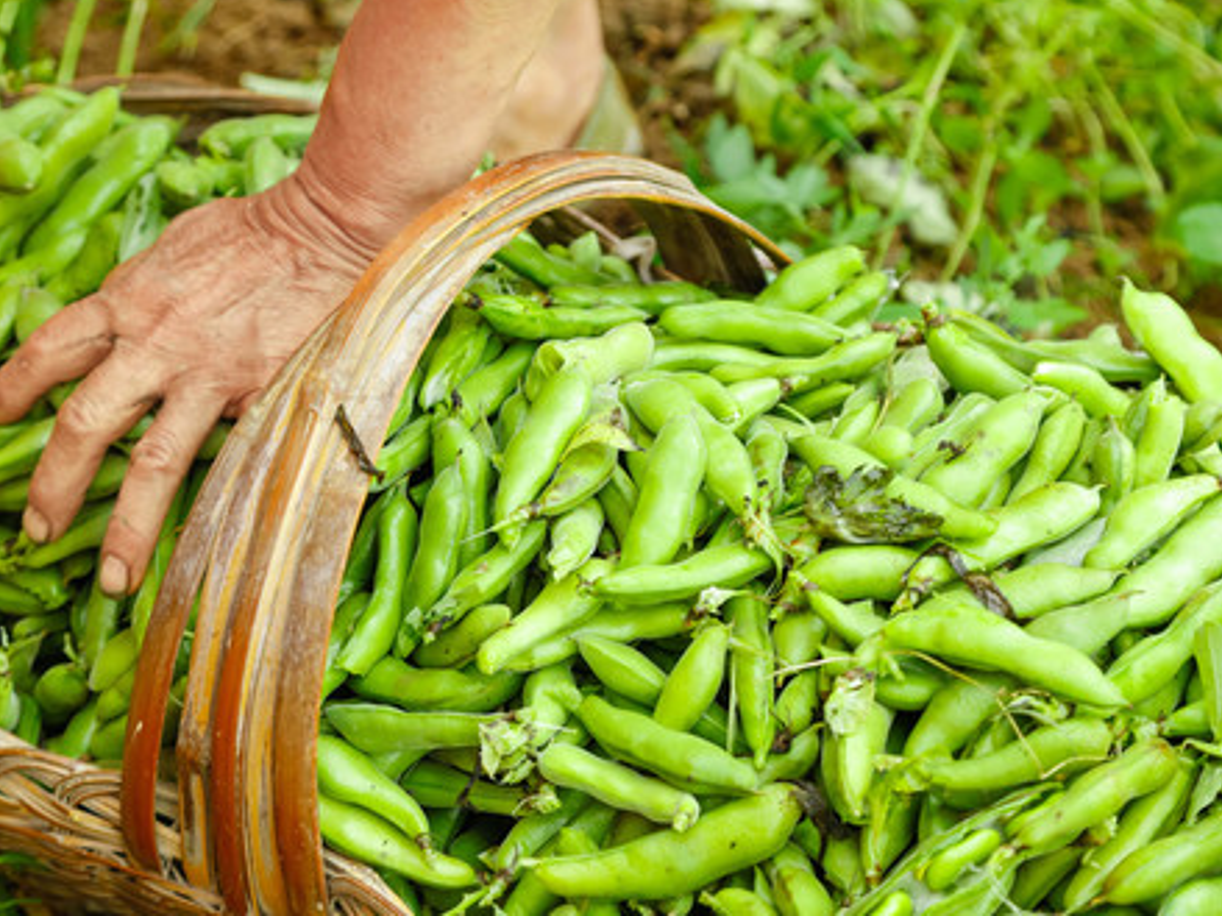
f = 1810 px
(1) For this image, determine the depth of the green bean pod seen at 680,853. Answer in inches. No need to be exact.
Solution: 27 inches
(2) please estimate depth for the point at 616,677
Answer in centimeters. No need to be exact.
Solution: 70 centimeters
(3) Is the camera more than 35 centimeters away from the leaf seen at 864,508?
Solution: Yes
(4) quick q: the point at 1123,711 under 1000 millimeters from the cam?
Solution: Yes
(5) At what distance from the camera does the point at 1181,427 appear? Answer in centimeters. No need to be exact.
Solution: 76 centimeters
